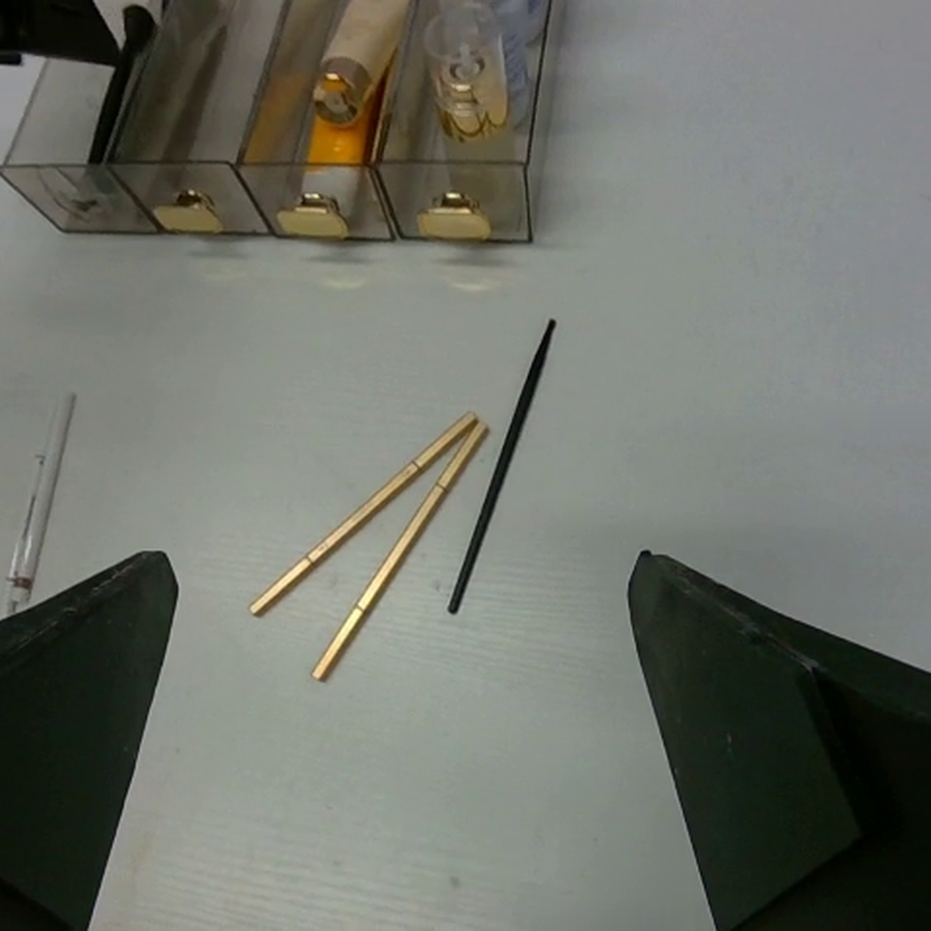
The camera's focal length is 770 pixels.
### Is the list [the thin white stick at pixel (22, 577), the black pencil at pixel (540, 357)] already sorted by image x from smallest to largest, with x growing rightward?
yes

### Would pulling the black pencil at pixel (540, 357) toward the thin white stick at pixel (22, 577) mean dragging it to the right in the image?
no

